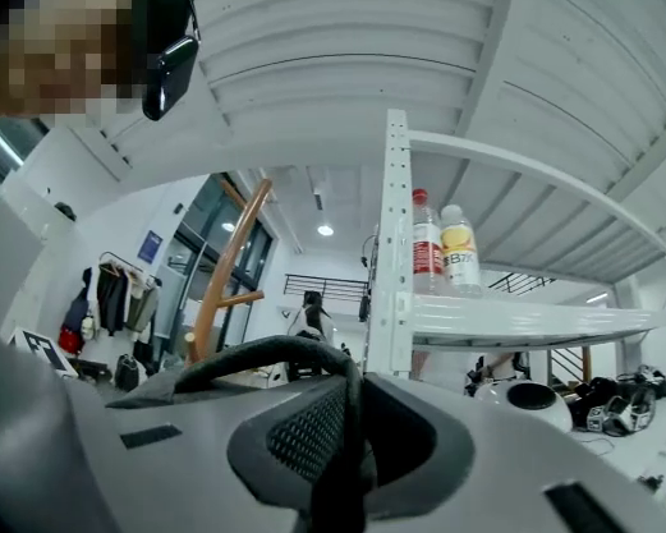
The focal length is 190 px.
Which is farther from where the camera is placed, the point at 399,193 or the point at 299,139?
the point at 299,139

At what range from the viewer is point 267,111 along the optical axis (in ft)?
4.15

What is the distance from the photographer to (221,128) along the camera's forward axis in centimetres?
135.9

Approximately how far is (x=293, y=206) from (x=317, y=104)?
4.36m

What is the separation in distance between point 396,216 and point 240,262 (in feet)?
17.07

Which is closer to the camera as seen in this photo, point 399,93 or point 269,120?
point 399,93

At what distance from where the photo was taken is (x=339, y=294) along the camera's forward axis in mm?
6555

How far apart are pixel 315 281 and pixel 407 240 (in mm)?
6486

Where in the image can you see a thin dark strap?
[354, 394]

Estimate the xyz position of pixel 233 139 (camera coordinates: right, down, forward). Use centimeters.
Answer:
(-91.4, -112.5, 148.7)

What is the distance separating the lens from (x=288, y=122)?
1331mm

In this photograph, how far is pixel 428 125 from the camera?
45.46 inches

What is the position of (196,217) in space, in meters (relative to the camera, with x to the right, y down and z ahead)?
(-2.718, -0.960, 3.428)

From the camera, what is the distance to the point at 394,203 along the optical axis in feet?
0.90

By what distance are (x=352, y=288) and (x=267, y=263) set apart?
2.89 meters

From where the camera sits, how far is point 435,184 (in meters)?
0.51

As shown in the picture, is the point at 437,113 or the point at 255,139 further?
the point at 255,139

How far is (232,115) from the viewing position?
129.8cm
